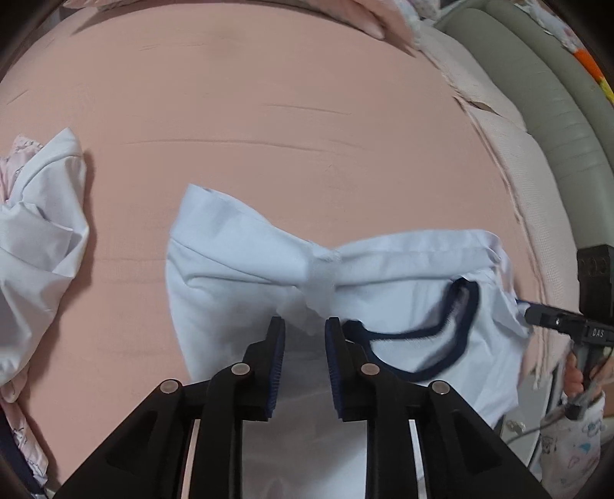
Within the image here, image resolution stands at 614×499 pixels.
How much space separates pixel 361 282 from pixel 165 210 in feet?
0.522

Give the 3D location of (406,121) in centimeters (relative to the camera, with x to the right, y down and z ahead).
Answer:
(14.8, -20.1, 27.6)

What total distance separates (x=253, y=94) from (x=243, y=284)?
20.3cm

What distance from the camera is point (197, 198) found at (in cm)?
14.1

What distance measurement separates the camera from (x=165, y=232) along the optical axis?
0.509 feet

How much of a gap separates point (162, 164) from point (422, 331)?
0.261m

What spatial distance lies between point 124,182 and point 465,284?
12.90 inches

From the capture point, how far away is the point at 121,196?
146 millimetres

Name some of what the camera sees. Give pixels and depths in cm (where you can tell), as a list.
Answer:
- pale blue navy-trimmed shirt (238,261): 14.3 cm
- grey padded headboard (545,100)
- peach-pink sheet (269,115): 20.4 cm

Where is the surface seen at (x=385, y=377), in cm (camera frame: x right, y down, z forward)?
(2.8, 4.0, 7.1)

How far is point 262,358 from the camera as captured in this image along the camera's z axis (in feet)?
0.283

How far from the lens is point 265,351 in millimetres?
91

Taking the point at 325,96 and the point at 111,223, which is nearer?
the point at 111,223

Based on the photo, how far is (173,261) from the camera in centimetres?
14.1

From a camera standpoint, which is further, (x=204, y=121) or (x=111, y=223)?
(x=204, y=121)

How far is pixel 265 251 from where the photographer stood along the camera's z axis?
0.145 m

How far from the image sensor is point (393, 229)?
21.9 cm

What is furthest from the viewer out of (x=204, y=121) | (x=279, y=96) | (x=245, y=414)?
(x=279, y=96)
